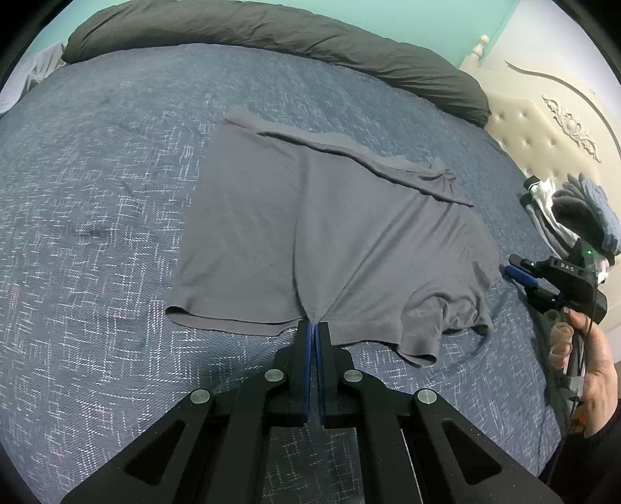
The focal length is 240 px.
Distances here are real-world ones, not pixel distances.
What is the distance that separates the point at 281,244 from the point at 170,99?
285mm

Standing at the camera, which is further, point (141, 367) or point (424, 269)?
point (424, 269)

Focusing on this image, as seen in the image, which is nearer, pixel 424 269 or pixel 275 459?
pixel 275 459

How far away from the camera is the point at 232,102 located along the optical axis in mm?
268

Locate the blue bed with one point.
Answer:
(97,232)

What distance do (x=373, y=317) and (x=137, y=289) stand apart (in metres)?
0.15

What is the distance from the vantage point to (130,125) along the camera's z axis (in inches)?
7.09

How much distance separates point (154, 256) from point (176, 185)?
0.205 ft

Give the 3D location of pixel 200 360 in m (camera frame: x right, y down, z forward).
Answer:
(-0.058, 0.052, 0.109)

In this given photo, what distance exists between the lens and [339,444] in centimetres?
10.4

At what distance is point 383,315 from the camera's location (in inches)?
6.29

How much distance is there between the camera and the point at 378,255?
0.617 feet

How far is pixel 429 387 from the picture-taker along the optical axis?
144 millimetres

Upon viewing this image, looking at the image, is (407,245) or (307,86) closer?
(407,245)

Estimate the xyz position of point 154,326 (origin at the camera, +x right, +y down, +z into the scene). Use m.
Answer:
(-0.086, 0.036, 0.110)

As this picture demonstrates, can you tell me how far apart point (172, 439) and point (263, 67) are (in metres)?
0.62

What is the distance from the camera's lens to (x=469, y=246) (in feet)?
0.84

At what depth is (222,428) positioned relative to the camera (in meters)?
0.06
